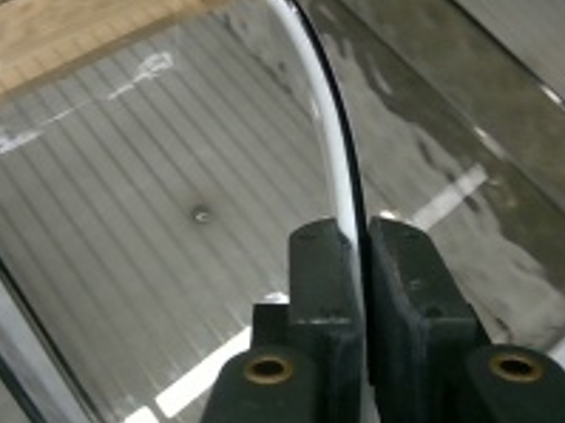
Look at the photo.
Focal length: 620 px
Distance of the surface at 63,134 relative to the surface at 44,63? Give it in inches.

1.7

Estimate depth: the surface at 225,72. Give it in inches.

12.3

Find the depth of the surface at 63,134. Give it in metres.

0.285

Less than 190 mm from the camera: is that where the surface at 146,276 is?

No.

